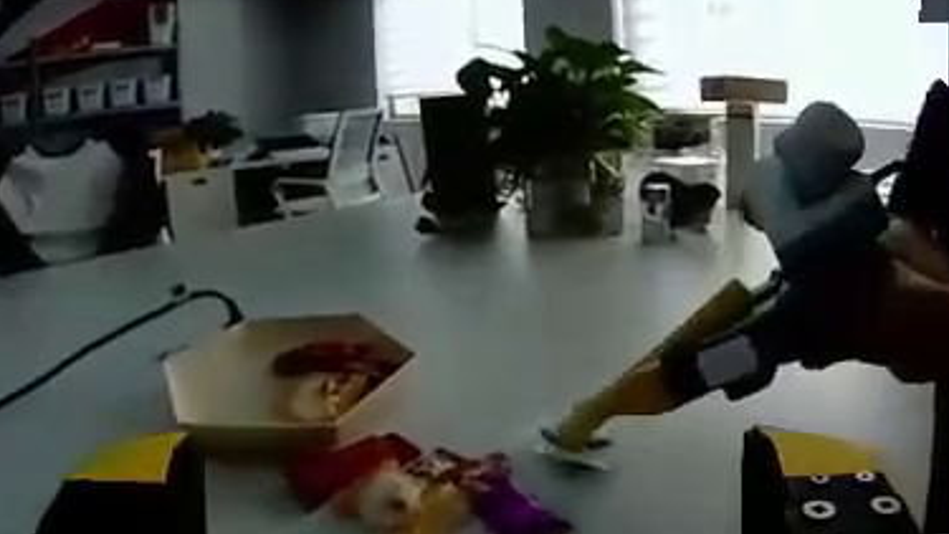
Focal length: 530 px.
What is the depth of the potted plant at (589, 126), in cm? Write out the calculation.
True span ≈ 30.0 cm
Endpoints: (498, 167), (648, 101)
Span in the image = √((648 - 498)² + (167 - 101)²) = 164 px
Depth = focal length · true span / span in the image = 530 · 30.0 / 164 = 97.0 cm
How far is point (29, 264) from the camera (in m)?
0.764
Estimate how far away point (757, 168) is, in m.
0.236
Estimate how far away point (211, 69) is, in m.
4.374
